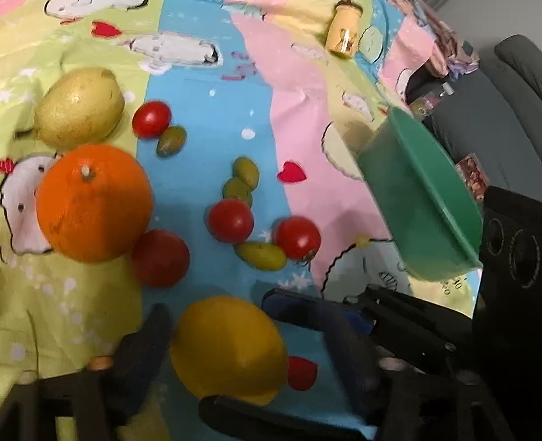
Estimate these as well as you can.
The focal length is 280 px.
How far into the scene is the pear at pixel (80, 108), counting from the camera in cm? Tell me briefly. It's about 12.9 cm away.
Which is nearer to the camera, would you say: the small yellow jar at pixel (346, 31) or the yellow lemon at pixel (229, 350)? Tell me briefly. The yellow lemon, by the look of it.
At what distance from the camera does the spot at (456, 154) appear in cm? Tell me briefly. 68.9 cm.
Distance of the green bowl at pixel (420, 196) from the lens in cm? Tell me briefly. Maybe 19.8 cm.
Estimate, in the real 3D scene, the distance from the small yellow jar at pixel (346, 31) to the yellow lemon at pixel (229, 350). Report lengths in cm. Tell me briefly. Around 63.4 cm.
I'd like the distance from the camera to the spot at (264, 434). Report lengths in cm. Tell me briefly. The spot at (264, 434) sits about 6.7 cm away.
